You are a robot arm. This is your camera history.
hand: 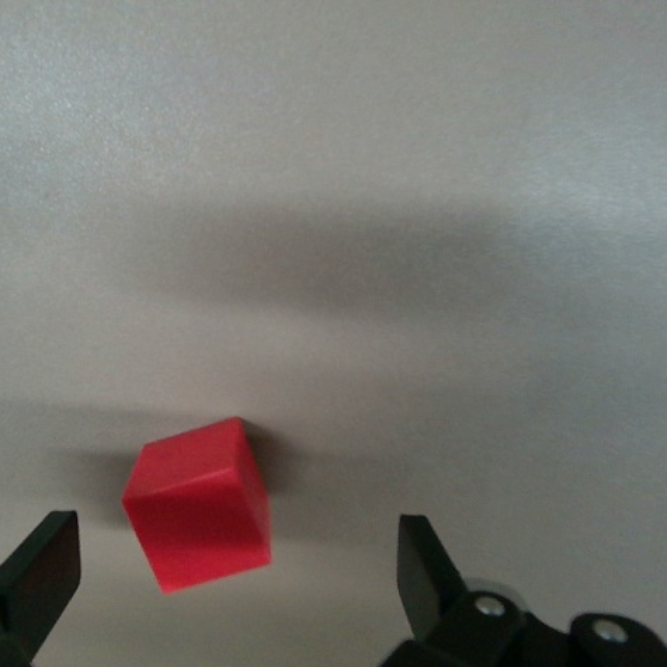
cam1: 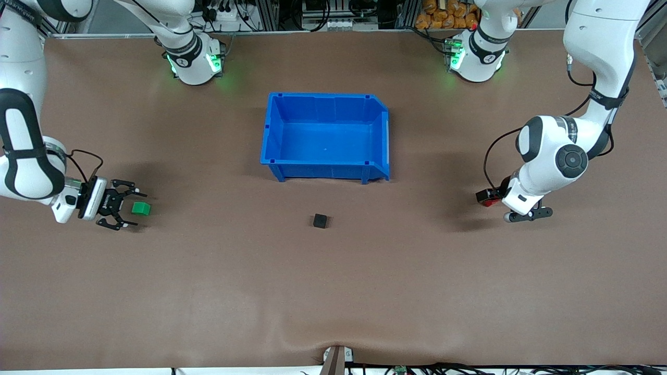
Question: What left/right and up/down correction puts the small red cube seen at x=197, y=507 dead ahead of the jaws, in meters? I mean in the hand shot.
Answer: left: 0.011 m, then up: 0.017 m

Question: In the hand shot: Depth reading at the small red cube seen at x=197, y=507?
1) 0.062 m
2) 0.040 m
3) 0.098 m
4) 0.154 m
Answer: 4

